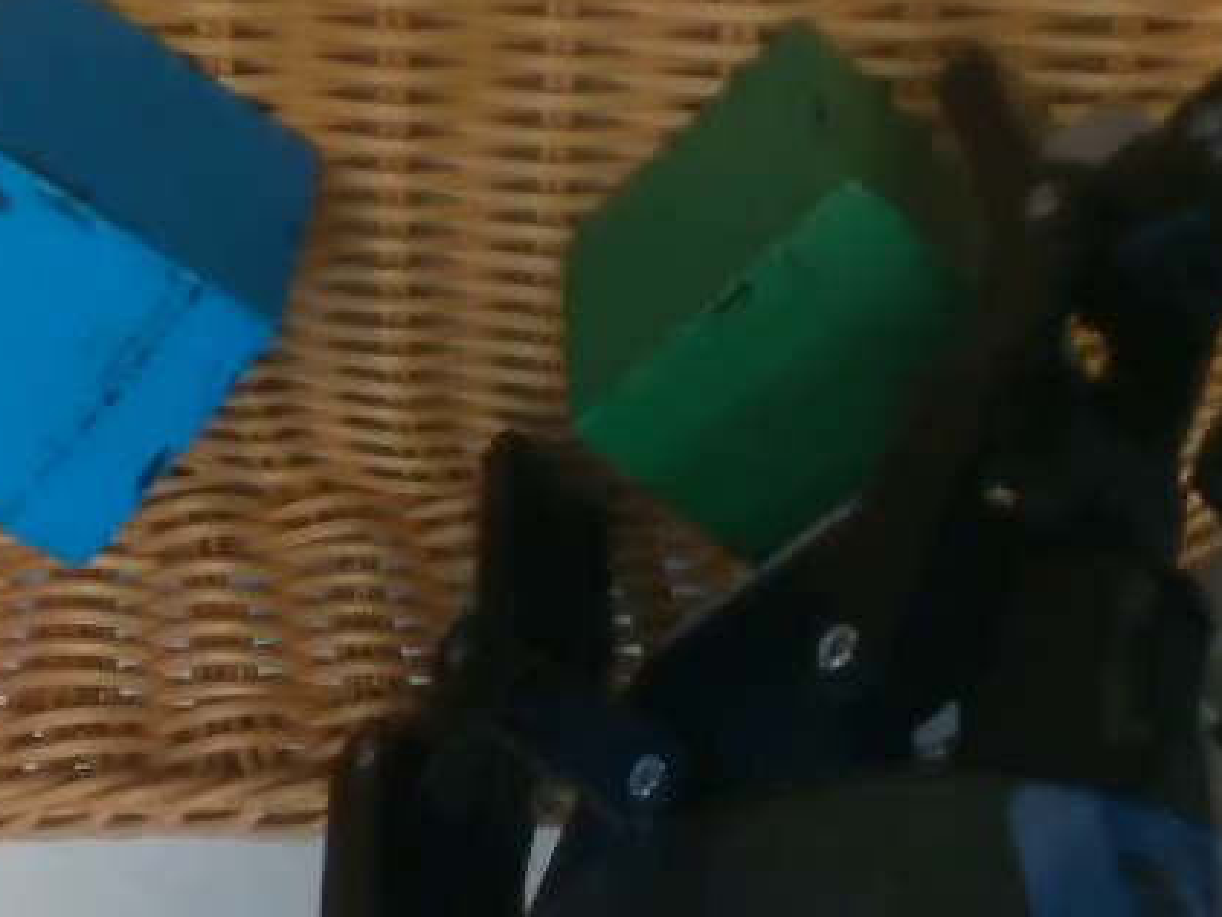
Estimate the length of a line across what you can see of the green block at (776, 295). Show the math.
Real span ≈ 6.2 cm
Edges: (622, 473), (921, 129)
Span in pixels = √((921 − 622)² + (473 − 129)²) = 456 px
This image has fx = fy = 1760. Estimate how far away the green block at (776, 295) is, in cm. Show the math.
Distance from the camera = focal length × real span ÷ span in pixels = 1760 × 6.2 ÷ 456 = 23.9 cm
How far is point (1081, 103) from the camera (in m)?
0.26
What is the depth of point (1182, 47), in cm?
25.4
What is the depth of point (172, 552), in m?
0.30
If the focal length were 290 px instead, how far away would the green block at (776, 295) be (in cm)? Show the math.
Distance from the camera = focal length × real span ÷ span in pixels = 290 × 6.2 ÷ 456 = 3.9 cm
